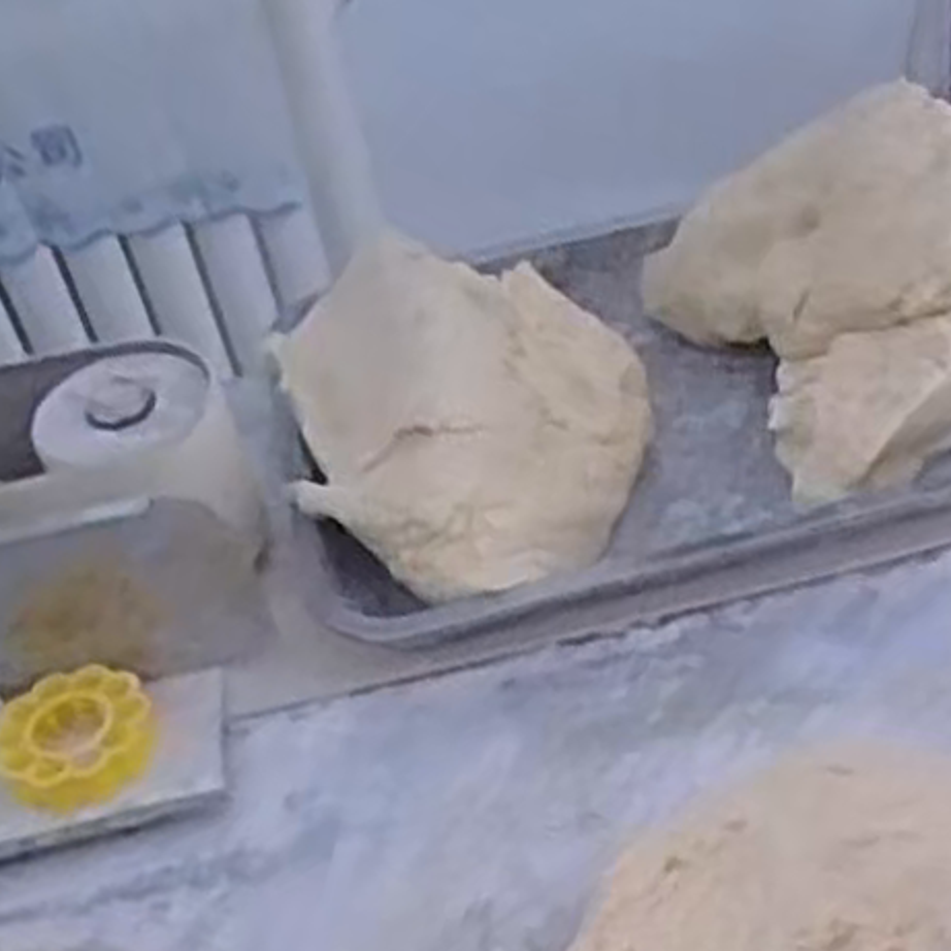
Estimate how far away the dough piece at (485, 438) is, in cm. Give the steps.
Edge pixels: (279, 383), (648, 383)
True size ≈ 16.9 cm
Size in the image = 648 - 279 = 369 px
Focal length ≈ 1540 px
Depth = focal length · true size / size in the image = 1540 · 16.9 / 369 = 70.5 cm
